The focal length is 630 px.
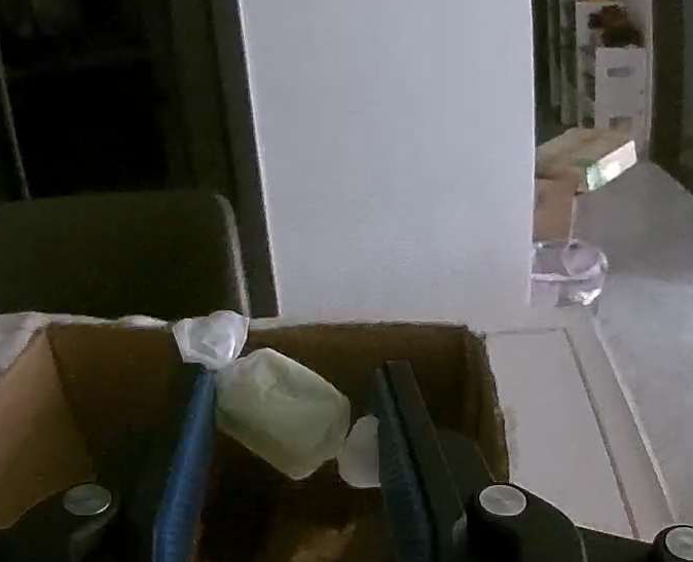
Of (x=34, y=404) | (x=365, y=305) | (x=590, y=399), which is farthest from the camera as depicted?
(x=365, y=305)

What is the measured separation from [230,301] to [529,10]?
90.7cm

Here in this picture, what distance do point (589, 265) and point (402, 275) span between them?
1.886 ft

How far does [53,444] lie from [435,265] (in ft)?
3.88

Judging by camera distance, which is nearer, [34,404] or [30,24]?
[34,404]

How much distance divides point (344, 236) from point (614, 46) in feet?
8.02

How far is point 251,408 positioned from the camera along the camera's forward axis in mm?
121

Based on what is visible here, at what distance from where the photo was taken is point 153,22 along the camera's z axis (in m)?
1.40

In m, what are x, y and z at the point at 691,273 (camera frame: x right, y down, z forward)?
(1.251, 0.004, 2.061)

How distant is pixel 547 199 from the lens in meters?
1.76

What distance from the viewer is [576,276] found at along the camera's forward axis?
5.305 ft

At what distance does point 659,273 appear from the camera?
2.10 meters

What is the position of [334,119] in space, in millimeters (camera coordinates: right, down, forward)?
(-23, -335, 1295)

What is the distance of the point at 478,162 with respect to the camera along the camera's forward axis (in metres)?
1.32

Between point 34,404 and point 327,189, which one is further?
point 327,189

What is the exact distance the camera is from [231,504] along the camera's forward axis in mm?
371

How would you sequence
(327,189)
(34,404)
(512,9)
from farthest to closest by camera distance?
(327,189)
(512,9)
(34,404)

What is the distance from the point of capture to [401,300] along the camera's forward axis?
148.8cm

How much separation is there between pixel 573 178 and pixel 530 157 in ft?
1.62

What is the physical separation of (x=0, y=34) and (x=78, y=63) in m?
0.24

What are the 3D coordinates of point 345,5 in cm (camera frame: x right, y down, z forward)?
(0.5, -54.6, 118.1)

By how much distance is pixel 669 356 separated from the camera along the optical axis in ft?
5.51

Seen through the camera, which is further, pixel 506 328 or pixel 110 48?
pixel 110 48
